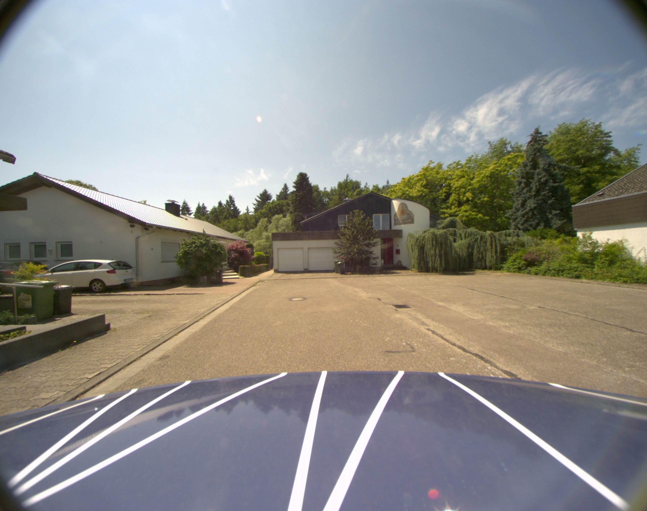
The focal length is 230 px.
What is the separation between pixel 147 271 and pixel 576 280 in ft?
75.4

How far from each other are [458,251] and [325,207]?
208 feet

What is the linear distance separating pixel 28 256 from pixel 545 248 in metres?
31.2

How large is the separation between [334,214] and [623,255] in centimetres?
1830

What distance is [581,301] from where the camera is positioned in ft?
23.3

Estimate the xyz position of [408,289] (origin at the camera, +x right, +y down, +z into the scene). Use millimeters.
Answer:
(3933, 1484, 10661)

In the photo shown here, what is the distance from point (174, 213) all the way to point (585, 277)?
2981cm

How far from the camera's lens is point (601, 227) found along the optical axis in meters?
12.9

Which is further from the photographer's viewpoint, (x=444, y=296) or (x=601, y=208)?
(x=601, y=208)

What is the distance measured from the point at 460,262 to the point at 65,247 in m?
25.6

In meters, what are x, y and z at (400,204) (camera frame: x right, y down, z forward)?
(6.91, -4.82, 20.67)

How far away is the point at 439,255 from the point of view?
15729 millimetres

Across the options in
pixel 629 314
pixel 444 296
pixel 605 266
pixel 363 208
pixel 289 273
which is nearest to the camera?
pixel 629 314

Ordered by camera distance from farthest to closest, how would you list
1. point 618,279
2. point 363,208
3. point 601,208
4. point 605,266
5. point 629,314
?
1. point 363,208
2. point 601,208
3. point 605,266
4. point 618,279
5. point 629,314

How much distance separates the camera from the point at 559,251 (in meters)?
12.3

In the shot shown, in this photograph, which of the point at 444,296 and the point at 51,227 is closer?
the point at 444,296

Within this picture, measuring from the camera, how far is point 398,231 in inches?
795

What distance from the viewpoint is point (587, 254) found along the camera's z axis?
1160 centimetres

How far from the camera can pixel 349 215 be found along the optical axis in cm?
2202

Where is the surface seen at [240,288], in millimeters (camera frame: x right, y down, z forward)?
(-4746, 1695, 12816)

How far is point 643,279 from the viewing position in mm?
9042

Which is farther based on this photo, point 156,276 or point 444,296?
point 156,276

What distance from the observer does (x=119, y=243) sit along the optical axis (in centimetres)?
1307
